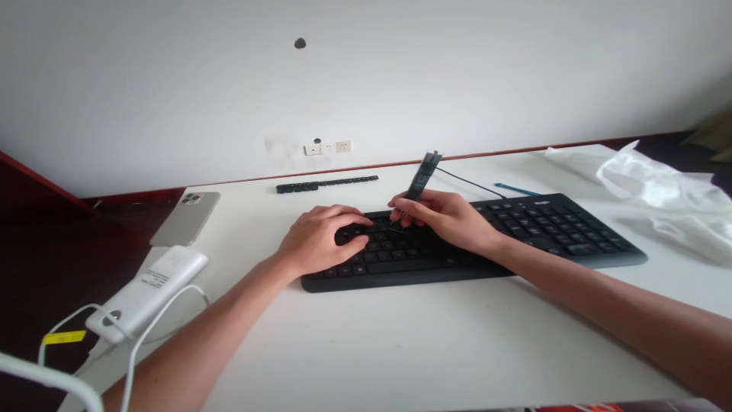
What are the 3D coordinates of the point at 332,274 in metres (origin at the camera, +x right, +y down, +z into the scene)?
(-0.046, 0.118, 0.316)

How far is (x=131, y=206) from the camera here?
1.409 meters

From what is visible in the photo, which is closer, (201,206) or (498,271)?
(498,271)

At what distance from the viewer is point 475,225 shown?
1.018 feet

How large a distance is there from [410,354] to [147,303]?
31.5 cm

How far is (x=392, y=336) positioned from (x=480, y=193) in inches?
12.95

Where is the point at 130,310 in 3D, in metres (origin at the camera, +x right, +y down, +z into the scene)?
(-0.287, 0.172, 0.241)

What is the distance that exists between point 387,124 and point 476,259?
1.148 meters

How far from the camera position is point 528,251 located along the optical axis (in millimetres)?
298

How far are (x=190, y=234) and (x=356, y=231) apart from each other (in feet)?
0.958

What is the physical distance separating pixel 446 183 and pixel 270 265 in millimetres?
371

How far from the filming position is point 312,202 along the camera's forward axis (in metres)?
0.437

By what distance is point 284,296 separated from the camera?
11.61 inches

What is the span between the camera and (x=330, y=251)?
0.980 feet

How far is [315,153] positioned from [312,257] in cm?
113.3

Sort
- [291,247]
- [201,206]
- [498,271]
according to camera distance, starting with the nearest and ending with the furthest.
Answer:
[291,247]
[498,271]
[201,206]

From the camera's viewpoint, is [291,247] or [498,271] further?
[498,271]

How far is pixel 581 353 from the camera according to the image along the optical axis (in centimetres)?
29.2

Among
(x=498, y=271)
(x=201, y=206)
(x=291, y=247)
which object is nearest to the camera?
(x=291, y=247)

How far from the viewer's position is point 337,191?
459mm

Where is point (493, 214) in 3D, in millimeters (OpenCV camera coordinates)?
(185, 15, 414)

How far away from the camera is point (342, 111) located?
1.184m
